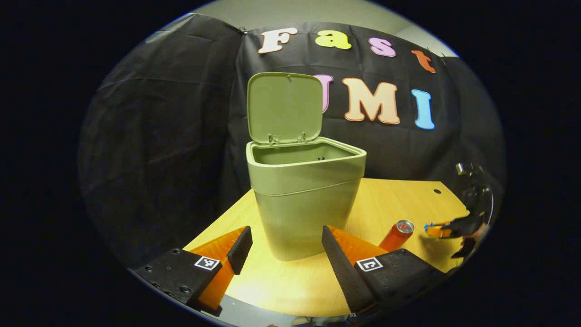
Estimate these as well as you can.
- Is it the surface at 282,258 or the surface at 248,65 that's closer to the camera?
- the surface at 282,258
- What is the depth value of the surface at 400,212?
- roughly 0.377 m
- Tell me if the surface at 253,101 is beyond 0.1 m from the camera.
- yes
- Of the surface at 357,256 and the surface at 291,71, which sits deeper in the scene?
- the surface at 291,71
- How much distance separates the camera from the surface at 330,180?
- roughly 0.194 m
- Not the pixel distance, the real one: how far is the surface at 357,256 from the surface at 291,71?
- roughly 0.887 m
